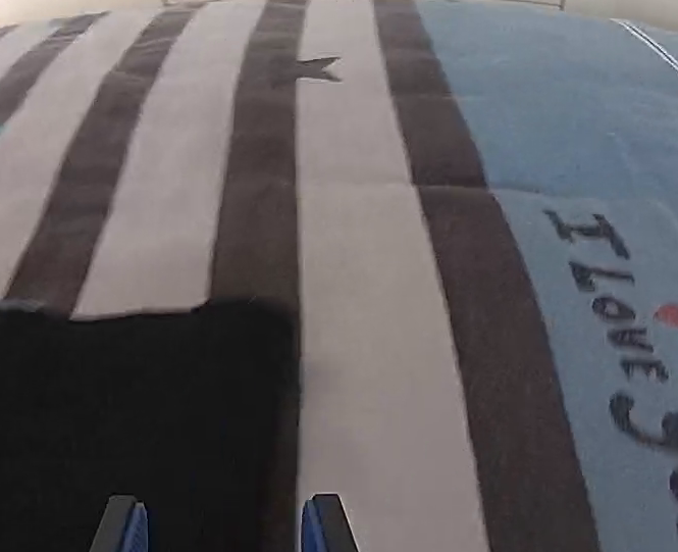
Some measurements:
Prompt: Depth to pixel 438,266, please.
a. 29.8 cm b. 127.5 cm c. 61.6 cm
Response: a.

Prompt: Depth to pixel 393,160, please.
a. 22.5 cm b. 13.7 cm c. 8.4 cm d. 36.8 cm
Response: d.

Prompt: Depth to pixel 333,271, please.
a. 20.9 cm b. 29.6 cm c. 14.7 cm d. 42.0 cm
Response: b.

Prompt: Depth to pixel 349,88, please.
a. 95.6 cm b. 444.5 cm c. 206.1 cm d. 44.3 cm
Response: d.

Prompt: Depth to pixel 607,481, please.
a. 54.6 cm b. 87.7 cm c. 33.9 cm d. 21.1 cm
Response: d.

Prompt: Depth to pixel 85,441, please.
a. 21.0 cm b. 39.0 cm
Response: a.

